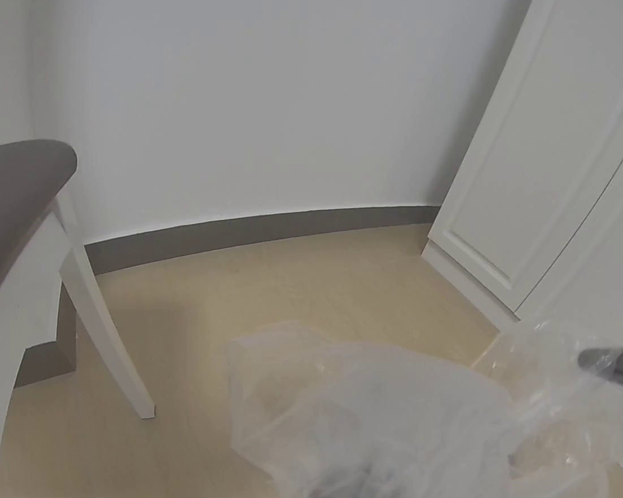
The distance from the camera to the spot at pixel [540, 167] comes out to 62.6 centimetres.
The photo places the spot at pixel [416, 196] at a depth of 115.8 centimetres.
The spot at pixel [413, 231] and the spot at pixel [209, 292] differ in depth, and the closer of them is the spot at pixel [209, 292].
The distance between the lens and the spot at pixel [410, 236] is 115.8 centimetres.
The depth of the spot at pixel [355, 234] is 107.3 centimetres.
The z-distance from the camera to the spot at pixel [479, 116] is 102.9 centimetres.
